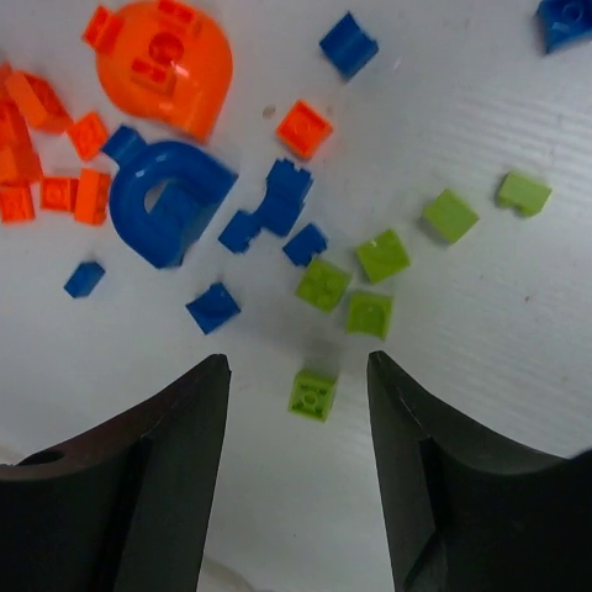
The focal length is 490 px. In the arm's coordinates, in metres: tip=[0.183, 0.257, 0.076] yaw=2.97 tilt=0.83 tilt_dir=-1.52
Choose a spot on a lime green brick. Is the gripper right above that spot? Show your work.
Lime green brick: at (370, 308)
Spot straight below the gripper: (333, 337)
Error right in the image ≈ 0.016 m
Error up in the image ≈ 0.013 m
Image right, in the arm's axes = (cos(yaw), sin(yaw)) = (cos(2.97), sin(2.97)) = (-0.985, 0.171)
Image up, in the arm's axes = (-sin(yaw), cos(yaw)) = (-0.171, -0.985)
Move = error right × image right + error up × image up = 0.016 × (-0.985, 0.171) + 0.013 × (-0.171, -0.985) = (-0.018, -0.010) m
Goal = tip + move = (0.183, 0.257) + (-0.018, -0.010) = (0.165, 0.247) m
Length of the move = √((-0.018)² + (-0.010)²) = 0.021 m
Lined up (within 0.02 m)? 0.021 ≥ 0.02, so no
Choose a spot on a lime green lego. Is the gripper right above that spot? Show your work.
Lime green lego: at (381, 255)
Spot straight below the gripper: (333, 337)
Error right in the image ≈ 0.021 m
Error up in the image ≈ 0.033 m
Image right, in the arm's axes = (cos(yaw), sin(yaw)) = (cos(2.97), sin(2.97)) = (-0.985, 0.171)
Image up, in the arm's axes = (-sin(yaw), cos(yaw)) = (-0.171, -0.985)
Move = error right × image right + error up × image up = 0.021 × (-0.985, 0.171) + 0.033 × (-0.171, -0.985) = (-0.026, -0.029) m
Goal = tip + move = (0.183, 0.257) + (-0.026, -0.029) = (0.157, 0.228) m
Length of the move = √((-0.026)² + (-0.029)²) = 0.039 m
Lined up (within 0.02 m)? 0.039 ≥ 0.02, so no
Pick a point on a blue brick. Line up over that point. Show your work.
Blue brick: at (349, 48)
Spot straight below the gripper: (333, 337)
Error right in the image ≈ 0.009 m
Error up in the image ≈ 0.109 m
Image right, in the arm's axes = (cos(yaw), sin(yaw)) = (cos(2.97), sin(2.97)) = (-0.985, 0.171)
Image up, in the arm's axes = (-sin(yaw), cos(yaw)) = (-0.171, -0.985)
Move = error right × image right + error up × image up = 0.009 × (-0.985, 0.171) + 0.109 × (-0.171, -0.985) = (-0.028, -0.106) m
Goal = tip + move = (0.183, 0.257) + (-0.028, -0.106) = (0.155, 0.151) m
Length of the move = √((-0.028)² + (-0.106)²) = 0.110 m
Already lined up (within 0.02 m)? 0.110 ≥ 0.02, so no
